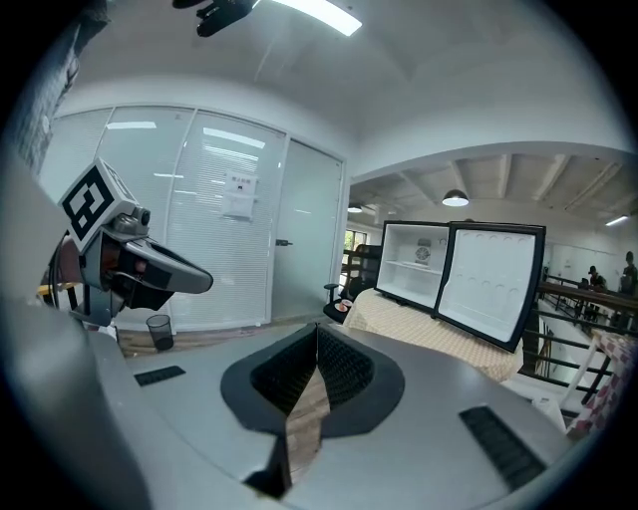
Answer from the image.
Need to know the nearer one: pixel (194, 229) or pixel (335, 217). Should be pixel (194, 229).
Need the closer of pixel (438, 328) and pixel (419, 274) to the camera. Closer: pixel (438, 328)
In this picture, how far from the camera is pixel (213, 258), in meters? I'd estimate 1.36 m.
